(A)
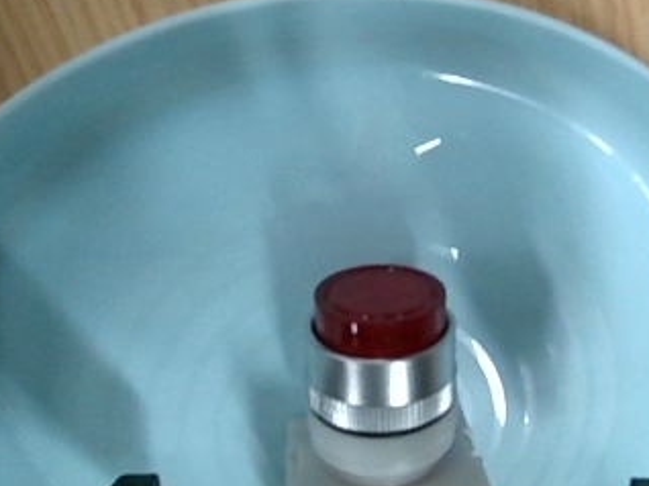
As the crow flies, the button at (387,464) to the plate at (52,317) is 6.8 cm.
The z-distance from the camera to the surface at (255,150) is 14.6 cm.
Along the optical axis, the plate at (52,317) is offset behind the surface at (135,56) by 3.3 cm.
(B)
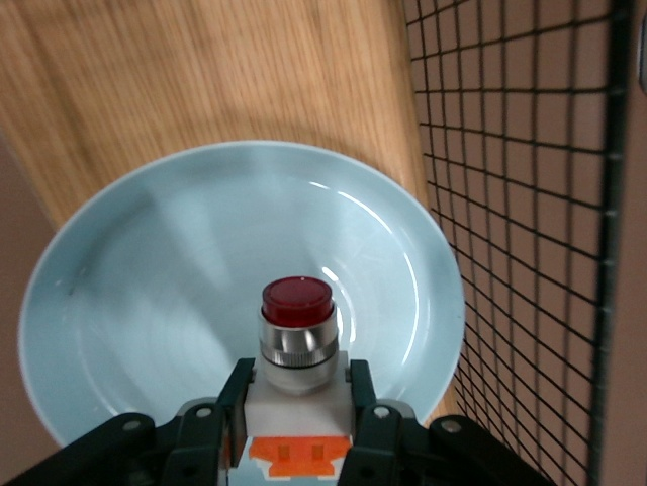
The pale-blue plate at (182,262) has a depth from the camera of 16.5 cm.
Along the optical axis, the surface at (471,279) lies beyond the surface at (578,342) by 5.2 cm.
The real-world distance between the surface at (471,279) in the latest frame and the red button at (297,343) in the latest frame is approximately 8.8 cm.
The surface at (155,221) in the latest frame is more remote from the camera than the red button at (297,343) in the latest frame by 3.3 cm.
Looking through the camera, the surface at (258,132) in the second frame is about 15.6 cm away.
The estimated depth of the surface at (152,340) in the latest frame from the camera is 17.5 cm.
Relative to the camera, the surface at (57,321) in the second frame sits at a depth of 15.3 cm.
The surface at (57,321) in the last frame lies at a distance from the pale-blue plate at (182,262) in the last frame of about 5.2 cm.
